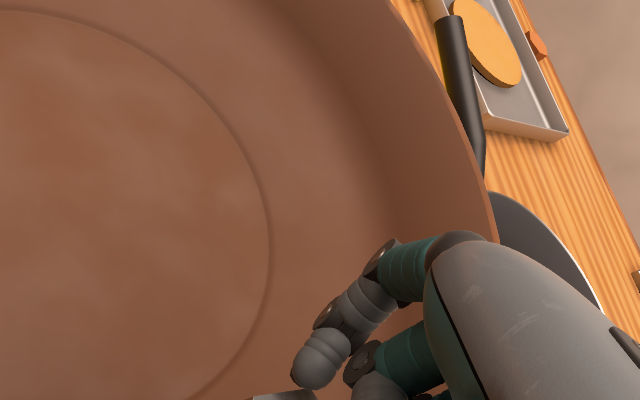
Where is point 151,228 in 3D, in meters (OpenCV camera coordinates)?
(-0.080, 0.013, 0.285)

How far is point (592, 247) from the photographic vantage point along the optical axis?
61.1 centimetres

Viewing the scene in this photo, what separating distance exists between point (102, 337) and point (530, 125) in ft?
1.538

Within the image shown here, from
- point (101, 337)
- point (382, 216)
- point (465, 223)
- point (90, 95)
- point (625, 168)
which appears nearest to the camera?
point (101, 337)

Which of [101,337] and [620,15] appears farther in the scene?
[620,15]

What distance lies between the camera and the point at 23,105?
0.888ft

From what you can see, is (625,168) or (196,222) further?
(625,168)

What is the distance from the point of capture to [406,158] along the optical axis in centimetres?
35.2

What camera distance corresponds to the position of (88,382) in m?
0.237

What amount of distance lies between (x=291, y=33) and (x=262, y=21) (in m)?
0.019

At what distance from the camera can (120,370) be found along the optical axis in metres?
0.247

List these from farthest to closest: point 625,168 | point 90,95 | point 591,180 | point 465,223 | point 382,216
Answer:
point 625,168 → point 591,180 → point 382,216 → point 465,223 → point 90,95

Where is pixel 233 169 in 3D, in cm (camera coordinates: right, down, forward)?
(-4.8, -1.7, 33.5)

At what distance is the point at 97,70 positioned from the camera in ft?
1.001

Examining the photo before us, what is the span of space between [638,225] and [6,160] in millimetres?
3196

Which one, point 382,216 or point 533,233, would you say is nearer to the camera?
point 382,216

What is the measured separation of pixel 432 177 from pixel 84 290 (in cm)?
19.3

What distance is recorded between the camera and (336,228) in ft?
1.121

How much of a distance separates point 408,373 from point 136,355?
0.448ft

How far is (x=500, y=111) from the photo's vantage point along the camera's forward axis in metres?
0.604

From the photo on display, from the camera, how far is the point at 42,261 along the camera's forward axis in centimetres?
24.6

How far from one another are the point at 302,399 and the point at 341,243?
6.17 inches

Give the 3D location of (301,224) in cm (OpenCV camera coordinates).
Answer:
(-1.0, 1.4, 33.7)
